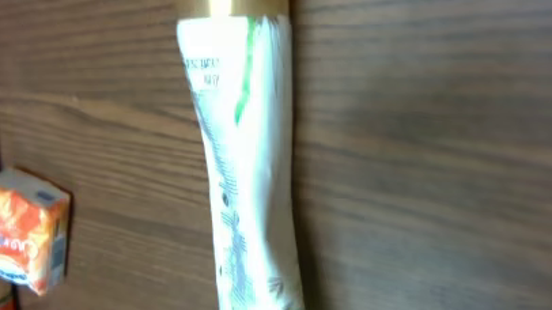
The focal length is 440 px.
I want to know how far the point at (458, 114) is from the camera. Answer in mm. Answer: roughly 194 millimeters
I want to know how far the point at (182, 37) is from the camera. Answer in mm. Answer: roughly 183 millimeters
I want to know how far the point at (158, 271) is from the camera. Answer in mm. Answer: roughly 281 millimeters
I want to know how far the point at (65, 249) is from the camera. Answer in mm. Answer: roughly 300 millimeters
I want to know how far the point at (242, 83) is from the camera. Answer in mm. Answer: roughly 178 millimeters
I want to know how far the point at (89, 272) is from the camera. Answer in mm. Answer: roughly 305 millimeters
